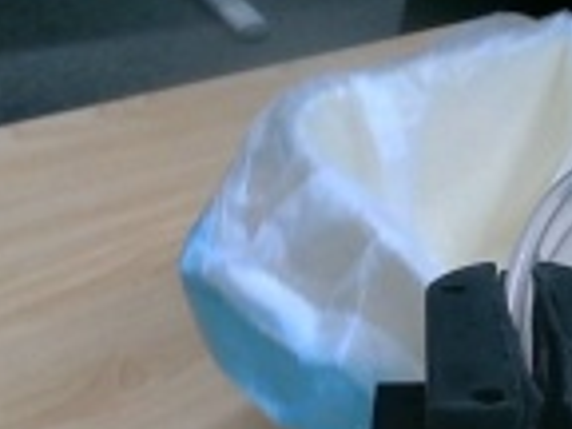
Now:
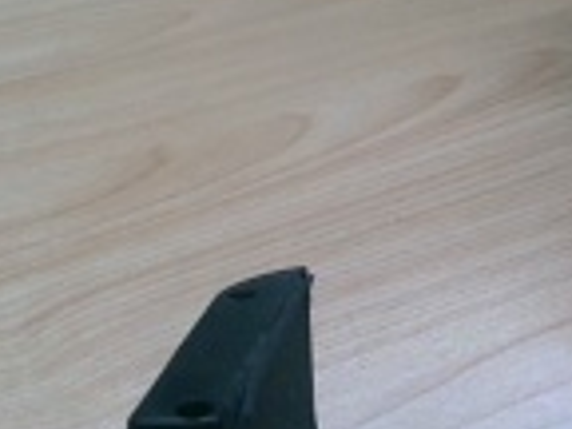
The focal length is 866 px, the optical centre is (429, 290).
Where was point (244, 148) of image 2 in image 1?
out of view
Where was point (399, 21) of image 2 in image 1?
out of view
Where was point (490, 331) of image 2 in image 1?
out of view
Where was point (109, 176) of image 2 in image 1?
out of view
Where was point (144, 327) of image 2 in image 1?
out of view
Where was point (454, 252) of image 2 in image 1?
out of view
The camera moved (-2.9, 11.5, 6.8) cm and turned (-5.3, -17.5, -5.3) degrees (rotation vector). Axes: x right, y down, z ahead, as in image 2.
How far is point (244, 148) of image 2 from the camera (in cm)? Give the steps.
Match in image 1: out of view, so can't triangulate
Estimated depth ≈ 24.7 cm
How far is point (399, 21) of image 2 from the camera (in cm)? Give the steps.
Match in image 1: out of view, so can't triangulate
Estimated depth ≈ 28.8 cm
